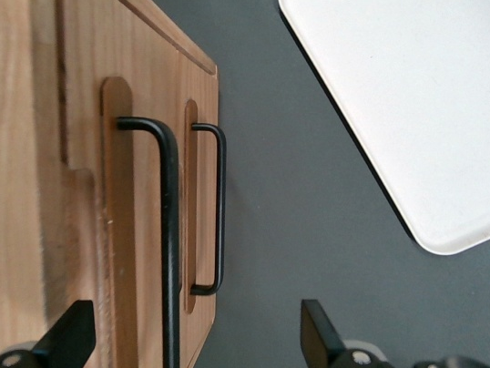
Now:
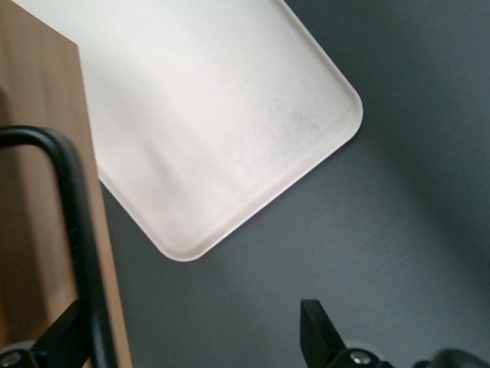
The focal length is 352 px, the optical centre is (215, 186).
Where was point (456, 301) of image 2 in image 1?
out of view
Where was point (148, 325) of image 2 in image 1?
[377, 307]
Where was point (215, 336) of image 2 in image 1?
[445, 331]
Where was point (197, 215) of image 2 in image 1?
[458, 213]
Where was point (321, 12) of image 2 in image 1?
out of view
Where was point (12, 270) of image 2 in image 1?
moved
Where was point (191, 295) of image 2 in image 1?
[430, 287]
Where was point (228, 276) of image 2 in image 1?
[474, 276]
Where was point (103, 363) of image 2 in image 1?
moved
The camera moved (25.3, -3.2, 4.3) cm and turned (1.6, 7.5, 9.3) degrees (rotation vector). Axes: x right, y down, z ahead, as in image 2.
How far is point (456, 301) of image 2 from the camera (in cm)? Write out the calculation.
In image 1: out of view, so can't triangulate
Estimated depth ≈ 39.1 cm
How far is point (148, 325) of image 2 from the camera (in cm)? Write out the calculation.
In image 1: (377, 307)
Lens distortion: small
Without the rotation = (377, 307) rotated by (-1.6, -7.5, -9.3) degrees = (342, 288)
Parallax in x = 342 - 148 = 194 px
Pixels from centre = 342 - 215 = 127 px
Depth = (focal length * move right - pixels from centre * move ahead) / parallax = (352 * 25.3 - 127 * 4.3) / 194 = (8905.6 - 546.1) / 194 = 8359.5 / 194 = 43.1 cm
